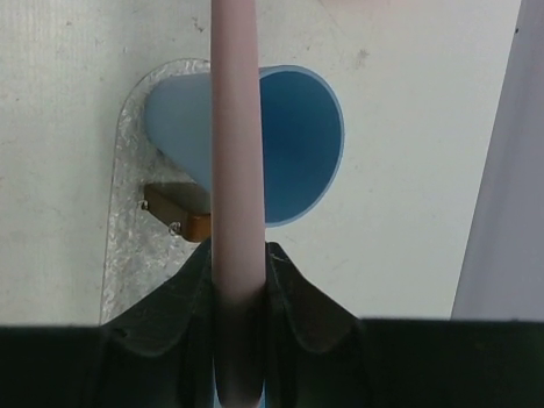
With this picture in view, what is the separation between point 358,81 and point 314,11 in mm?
86

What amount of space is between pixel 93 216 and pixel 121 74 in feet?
0.339

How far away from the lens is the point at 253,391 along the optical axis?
10.3 cm

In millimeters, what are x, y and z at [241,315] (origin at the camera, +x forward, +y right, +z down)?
(105, -7, 25)

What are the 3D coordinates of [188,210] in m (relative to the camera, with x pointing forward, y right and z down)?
(0.287, -0.053, 0.004)

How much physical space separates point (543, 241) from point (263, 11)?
1.589 ft

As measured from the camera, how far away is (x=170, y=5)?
314 mm

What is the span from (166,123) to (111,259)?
0.413 ft

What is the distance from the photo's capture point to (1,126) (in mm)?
275

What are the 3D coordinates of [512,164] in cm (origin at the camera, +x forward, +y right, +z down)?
(63.4, 32.6, -5.4)

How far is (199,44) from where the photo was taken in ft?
1.102

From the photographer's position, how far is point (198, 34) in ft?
1.092

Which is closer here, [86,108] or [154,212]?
[86,108]

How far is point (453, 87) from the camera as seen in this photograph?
52.9 cm

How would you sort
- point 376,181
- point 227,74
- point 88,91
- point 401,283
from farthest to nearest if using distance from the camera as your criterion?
point 401,283, point 376,181, point 88,91, point 227,74

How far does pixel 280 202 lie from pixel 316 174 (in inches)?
1.08

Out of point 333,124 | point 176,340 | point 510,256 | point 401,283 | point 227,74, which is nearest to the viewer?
point 176,340

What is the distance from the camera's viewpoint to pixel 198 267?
0.112 meters

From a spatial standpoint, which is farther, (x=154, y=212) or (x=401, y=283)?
(x=401, y=283)

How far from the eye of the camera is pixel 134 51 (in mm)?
310

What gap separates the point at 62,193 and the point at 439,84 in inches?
16.14

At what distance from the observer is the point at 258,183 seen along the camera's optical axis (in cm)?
10.9

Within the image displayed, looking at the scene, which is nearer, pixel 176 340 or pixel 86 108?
pixel 176 340
